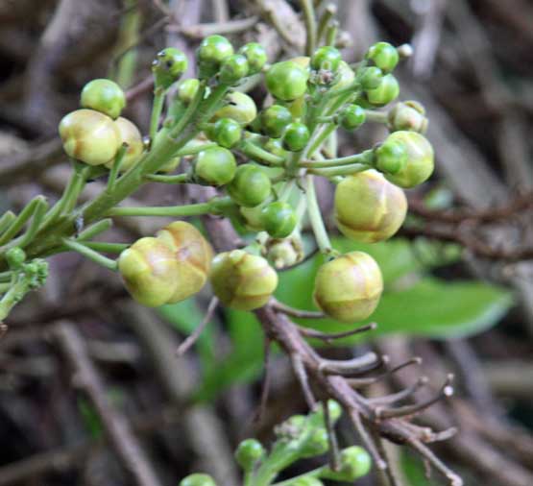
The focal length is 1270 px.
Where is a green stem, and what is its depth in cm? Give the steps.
Pixel: (133, 175)
Opposite edges: (0, 269), (227, 90)
Apparent span = sqrt((227 - 0)^2 + (269 - 90)^2) = 289 px
Real span: about 4.7 cm
Distance from the camera = focal length * real span / apparent span = 1270 * 4.7 / 289 = 20.7 cm
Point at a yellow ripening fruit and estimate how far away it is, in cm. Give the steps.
Pixel: (187, 257)
Opposite edges: (181, 221), (193, 294)
Apparent span = sqrt((193 - 181)^2 + (294 - 221)^2) = 74 px
Real span: about 1.2 cm
Distance from the camera = focal length * real span / apparent span = 1270 * 1.2 / 74 = 20.6 cm
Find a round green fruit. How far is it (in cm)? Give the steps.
Pixel: (369, 206)
Opposite edges: (336, 186), (399, 226)
Apparent span = sqrt((399 - 336)^2 + (226 - 186)^2) = 75 px
Real span: about 1.3 cm
Distance from the camera = focal length * real span / apparent span = 1270 * 1.3 / 75 = 22.0 cm
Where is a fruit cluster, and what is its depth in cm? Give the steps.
Pixel: (261, 168)
Opposite edges: (65, 151), (428, 177)
Apparent span = sqrt((428 - 65)^2 + (177 - 151)^2) = 364 px
Real span: about 6.0 cm
Distance from the camera = focal length * real span / apparent span = 1270 * 6.0 / 364 = 20.9 cm
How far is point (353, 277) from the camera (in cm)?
21.2
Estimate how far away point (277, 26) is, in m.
0.288
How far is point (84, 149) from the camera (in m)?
0.206
